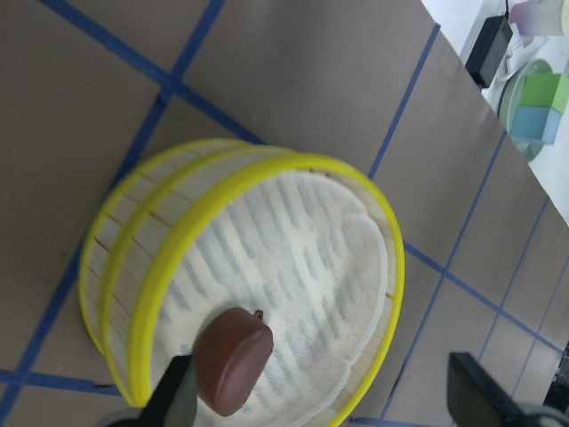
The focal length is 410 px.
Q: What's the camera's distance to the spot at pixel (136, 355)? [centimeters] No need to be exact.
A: Approximately 22 cm.
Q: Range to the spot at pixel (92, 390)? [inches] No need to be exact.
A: Approximately 13 in.
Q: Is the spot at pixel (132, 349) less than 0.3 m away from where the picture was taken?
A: Yes.
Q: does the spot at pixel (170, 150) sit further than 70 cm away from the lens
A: No.
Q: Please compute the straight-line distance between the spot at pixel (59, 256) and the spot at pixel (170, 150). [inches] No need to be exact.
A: Approximately 4 in.
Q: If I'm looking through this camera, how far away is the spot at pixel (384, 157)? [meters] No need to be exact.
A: Approximately 0.47 m.
